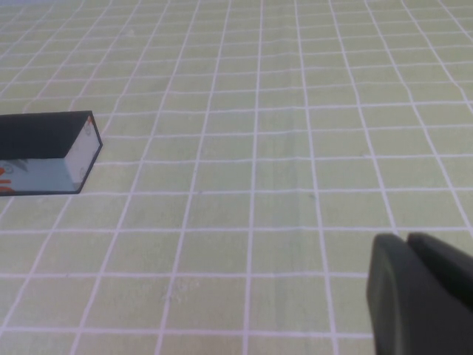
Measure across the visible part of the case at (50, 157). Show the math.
True span ≈ 7.3 cm
Endpoints: (49, 112), (52, 194)
Span in pixels = √((52 - 49)² + (194 - 112)²) = 82 px
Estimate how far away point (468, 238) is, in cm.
30.5
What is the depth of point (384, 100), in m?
0.440
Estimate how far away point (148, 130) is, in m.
0.431
